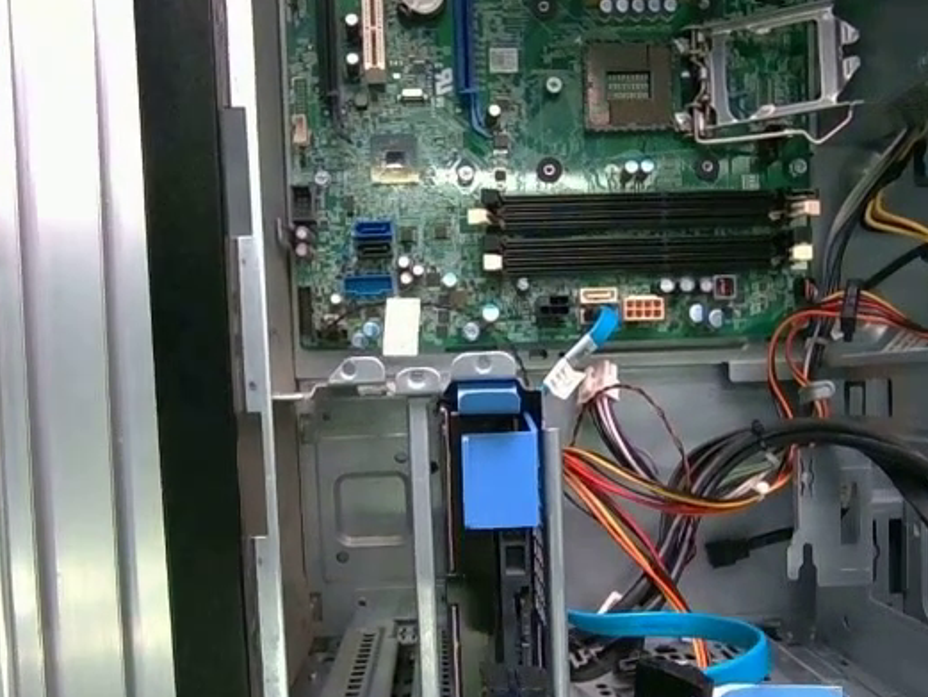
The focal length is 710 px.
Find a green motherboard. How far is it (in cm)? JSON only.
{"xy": [447, 104], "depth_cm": 32.8}
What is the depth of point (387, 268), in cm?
33.0
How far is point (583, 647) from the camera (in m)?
0.291
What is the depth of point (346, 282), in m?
0.328
